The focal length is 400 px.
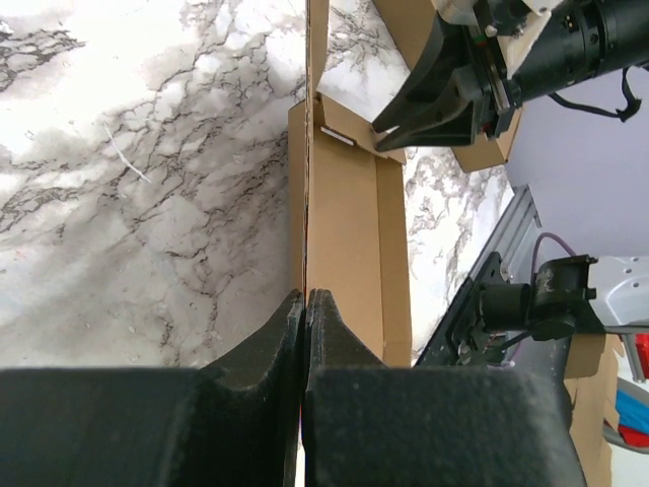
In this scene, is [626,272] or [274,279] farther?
[626,272]

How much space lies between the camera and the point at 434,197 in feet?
1.651

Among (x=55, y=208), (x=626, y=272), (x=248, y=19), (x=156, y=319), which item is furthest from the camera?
(x=626, y=272)

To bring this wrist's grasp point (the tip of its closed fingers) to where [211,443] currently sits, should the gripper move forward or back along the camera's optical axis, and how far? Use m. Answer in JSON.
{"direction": "back", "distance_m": 0.111}

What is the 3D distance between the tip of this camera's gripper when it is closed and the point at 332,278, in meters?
0.186

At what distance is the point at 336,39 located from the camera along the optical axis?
40.1cm

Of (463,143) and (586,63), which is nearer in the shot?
(586,63)

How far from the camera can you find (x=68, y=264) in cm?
21.5

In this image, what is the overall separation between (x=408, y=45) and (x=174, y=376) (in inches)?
20.54

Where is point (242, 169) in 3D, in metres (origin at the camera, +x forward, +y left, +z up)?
(0.303, 0.065, 0.060)

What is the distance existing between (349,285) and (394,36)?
0.319m

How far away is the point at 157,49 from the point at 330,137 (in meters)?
0.146

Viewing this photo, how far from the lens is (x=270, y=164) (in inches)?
12.72

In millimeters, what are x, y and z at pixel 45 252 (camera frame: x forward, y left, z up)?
(209, 150, -2)

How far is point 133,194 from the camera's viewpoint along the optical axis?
0.244 metres

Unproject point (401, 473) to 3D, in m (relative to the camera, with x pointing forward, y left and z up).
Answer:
(0.029, -0.005, -0.016)

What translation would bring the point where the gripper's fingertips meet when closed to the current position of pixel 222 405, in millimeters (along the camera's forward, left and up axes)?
(-108, 4, 2)

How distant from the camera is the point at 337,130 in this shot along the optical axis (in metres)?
0.313

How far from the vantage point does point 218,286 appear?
278mm

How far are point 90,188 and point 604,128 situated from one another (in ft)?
2.316

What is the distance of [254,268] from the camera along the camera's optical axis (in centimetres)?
30.0

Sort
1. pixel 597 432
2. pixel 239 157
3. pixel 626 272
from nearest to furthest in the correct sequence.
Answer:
pixel 239 157
pixel 626 272
pixel 597 432

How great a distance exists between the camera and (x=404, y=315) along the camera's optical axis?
0.382m

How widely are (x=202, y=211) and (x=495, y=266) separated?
46.4 cm

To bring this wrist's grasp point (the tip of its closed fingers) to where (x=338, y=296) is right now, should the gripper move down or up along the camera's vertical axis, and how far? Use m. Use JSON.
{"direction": "down", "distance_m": 0.022}

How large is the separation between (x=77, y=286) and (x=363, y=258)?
0.752 ft

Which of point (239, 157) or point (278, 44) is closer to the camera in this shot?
point (239, 157)
